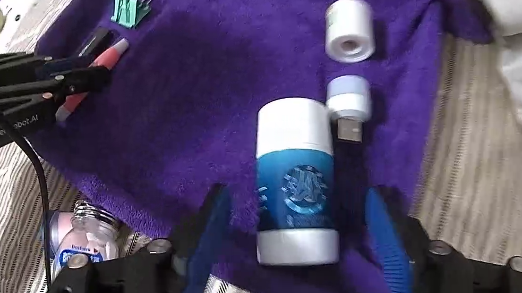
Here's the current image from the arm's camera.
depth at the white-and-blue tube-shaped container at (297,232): 0.108 m
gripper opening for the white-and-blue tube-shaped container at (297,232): 0.033 m
